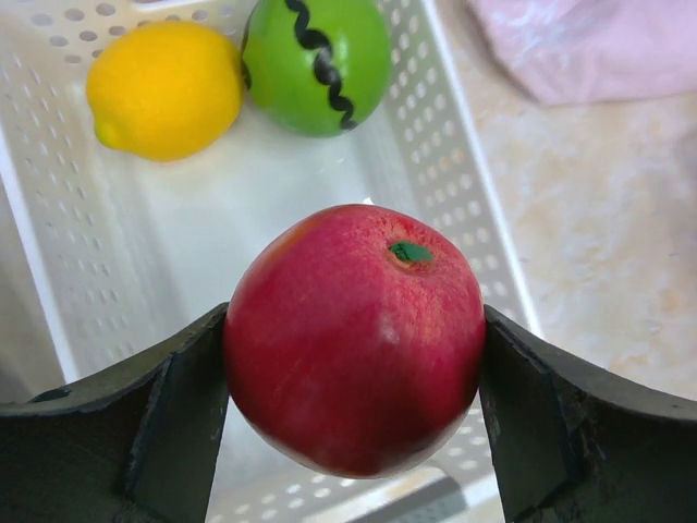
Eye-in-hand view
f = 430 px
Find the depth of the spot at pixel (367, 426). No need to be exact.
The camera is 10 centimeters from the spot at pixel (367, 426).

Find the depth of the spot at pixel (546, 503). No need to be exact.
The camera is 9 centimeters from the spot at pixel (546, 503).

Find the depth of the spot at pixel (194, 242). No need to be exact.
The camera is 26 centimeters from the spot at pixel (194, 242).

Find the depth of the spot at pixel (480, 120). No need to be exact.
The camera is 31 centimeters from the spot at pixel (480, 120).

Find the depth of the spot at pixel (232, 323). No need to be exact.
The camera is 11 centimeters from the spot at pixel (232, 323).

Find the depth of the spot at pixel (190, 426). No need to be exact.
The camera is 10 centimeters from the spot at pixel (190, 426).

